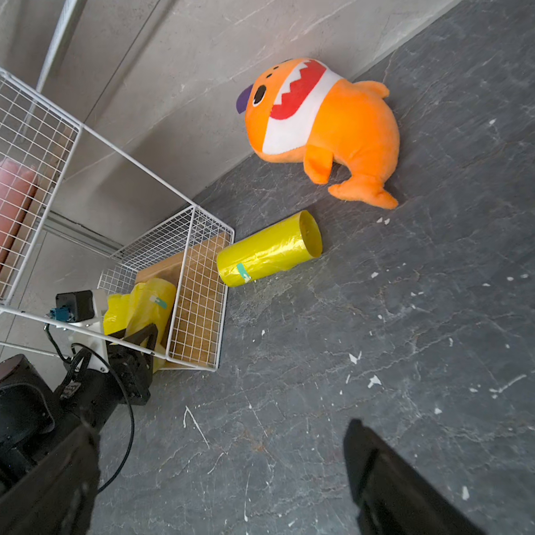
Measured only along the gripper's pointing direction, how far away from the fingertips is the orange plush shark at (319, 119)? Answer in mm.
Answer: That'd be 286 millimeters.
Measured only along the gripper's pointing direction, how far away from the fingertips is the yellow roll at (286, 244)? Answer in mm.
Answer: That'd be 238 millimeters.
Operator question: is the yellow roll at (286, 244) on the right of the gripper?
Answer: yes
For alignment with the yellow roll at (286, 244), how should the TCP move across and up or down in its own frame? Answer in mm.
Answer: The alignment correction needed for the yellow roll at (286, 244) in the gripper's own frame is 60 millimeters to the right and 35 millimeters down.
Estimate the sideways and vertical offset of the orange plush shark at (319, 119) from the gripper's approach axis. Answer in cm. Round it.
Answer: Shift 9 centimeters to the right and 8 centimeters up.
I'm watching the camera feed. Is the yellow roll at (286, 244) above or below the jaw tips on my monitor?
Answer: In the image, the yellow roll at (286, 244) is above the jaw tips.
